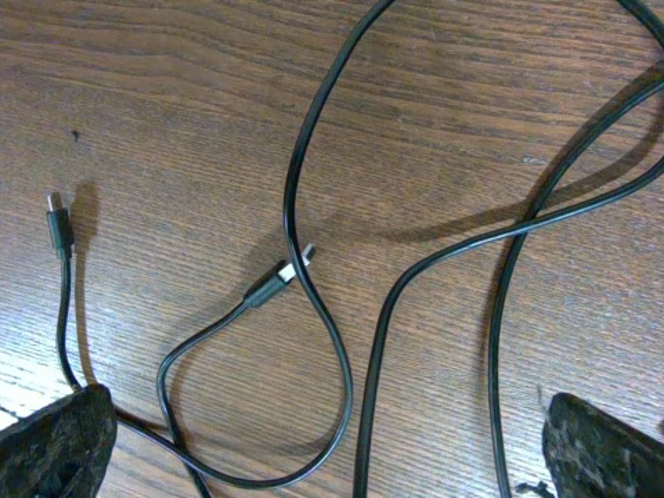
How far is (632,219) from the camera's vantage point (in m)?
0.15

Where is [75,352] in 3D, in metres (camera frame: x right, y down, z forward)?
(-0.115, 0.046, 0.200)

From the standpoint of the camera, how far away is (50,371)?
0.670 ft

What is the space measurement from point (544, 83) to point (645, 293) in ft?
0.26

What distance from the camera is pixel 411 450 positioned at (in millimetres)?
170

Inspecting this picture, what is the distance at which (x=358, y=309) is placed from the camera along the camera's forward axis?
0.17m

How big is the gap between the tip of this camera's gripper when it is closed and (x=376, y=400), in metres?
0.08

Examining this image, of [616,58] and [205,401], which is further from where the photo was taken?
[205,401]

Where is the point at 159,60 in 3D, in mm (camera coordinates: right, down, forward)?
(-69, -76, 178)

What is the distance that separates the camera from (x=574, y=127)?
0.15 metres

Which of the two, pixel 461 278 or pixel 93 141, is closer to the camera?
pixel 461 278

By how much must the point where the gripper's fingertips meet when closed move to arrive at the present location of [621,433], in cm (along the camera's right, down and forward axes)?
(4.7, -0.4, -2.3)

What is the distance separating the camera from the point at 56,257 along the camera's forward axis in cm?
19.8

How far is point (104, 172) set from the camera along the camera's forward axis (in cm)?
18.8

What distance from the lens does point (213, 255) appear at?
0.18 metres

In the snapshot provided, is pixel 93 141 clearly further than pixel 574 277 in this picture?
Yes

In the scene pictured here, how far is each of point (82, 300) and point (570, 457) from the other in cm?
19.2

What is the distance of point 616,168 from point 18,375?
263 mm

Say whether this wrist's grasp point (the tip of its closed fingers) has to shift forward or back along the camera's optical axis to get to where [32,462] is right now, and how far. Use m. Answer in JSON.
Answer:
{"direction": "back", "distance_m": 0.025}

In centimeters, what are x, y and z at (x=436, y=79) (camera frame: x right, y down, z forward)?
(3.7, -5.9, 15.7)

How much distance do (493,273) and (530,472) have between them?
74mm

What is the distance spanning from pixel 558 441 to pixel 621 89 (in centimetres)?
11.7

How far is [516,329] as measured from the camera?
158 millimetres

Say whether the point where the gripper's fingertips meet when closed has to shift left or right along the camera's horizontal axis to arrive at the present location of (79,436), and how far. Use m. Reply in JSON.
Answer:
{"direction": "left", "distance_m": 0.046}

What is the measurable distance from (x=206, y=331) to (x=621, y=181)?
16.1cm
